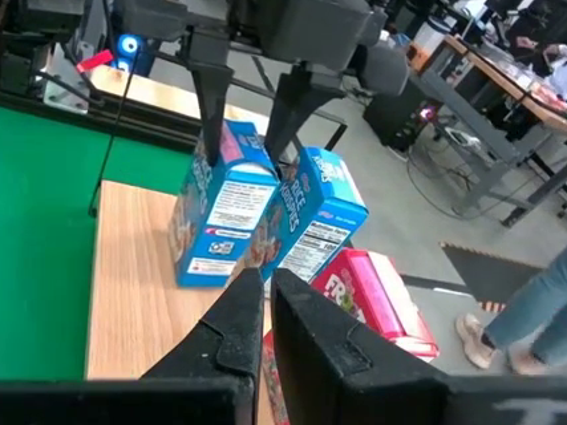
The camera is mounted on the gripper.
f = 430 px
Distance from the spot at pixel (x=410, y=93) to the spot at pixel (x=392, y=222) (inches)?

47.1 in.

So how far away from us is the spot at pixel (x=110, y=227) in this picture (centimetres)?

35.8 cm.

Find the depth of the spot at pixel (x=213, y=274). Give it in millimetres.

346 mm.

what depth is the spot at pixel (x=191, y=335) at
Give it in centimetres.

6.9 cm.

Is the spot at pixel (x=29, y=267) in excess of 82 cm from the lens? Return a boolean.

False

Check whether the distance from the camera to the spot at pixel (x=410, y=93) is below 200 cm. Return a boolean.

False

